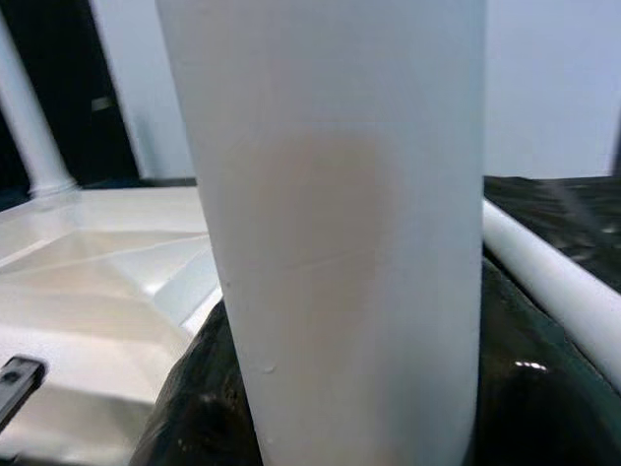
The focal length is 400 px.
point (130, 135) observed depth:
789 millimeters
range to point (159, 364):
251 millimeters
distance camera to point (123, 272):
331 millimeters
Euclidean distance point (130, 135) to point (356, 296):
848 millimeters
line length point (172, 341) to point (123, 272):
99 millimeters
point (172, 341) depth estimate:
265 millimeters
distance point (377, 441) to point (159, 364):
228 millimeters
estimated depth of point (377, 441):
55 millimeters
